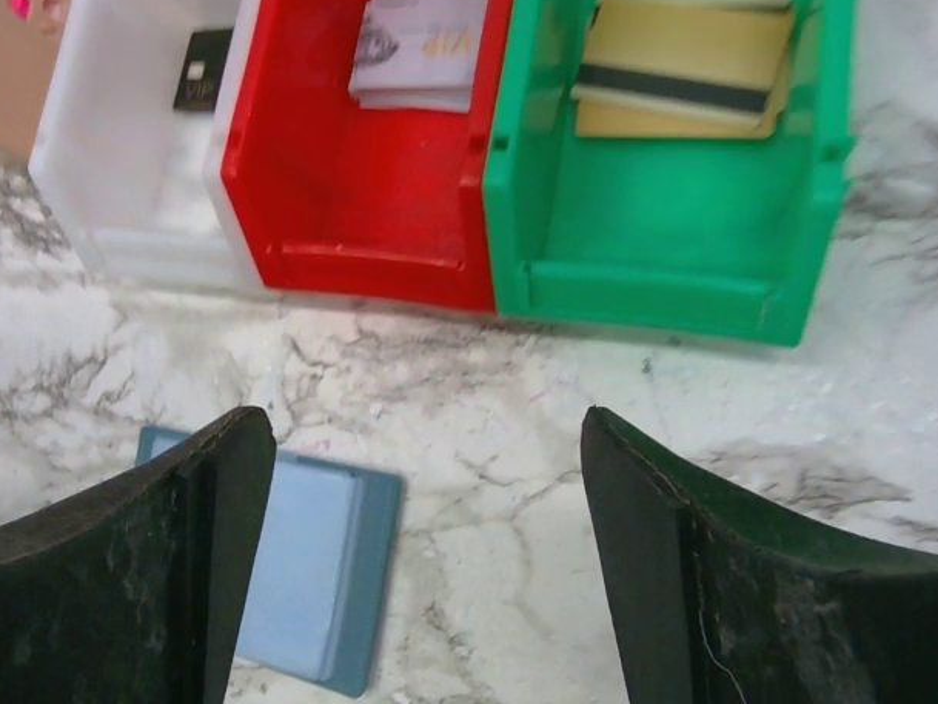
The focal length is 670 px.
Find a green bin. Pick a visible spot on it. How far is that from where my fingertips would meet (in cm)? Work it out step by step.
Where the fingertips would meet: pixel (423, 423), depth ≈ 14.9 cm
Green bin: pixel (658, 233), depth ≈ 30.2 cm
Ahead = object depth − fingertip depth = 30.2 − 14.9 = 15.3 cm
Right of the fingertips ≈ 10.1 cm
Down from the fingertips ≈ -6.6 cm
Total distance = √(ahead² + right² + down²) = √(15.3² + 10.1² + (-6.6)²) = 19.5 cm
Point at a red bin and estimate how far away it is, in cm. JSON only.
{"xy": [355, 181], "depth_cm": 35.8}
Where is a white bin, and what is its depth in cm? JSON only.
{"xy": [128, 153], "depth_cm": 38.0}
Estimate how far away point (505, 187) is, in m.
0.248
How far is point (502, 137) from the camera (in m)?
0.253
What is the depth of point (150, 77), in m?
0.389
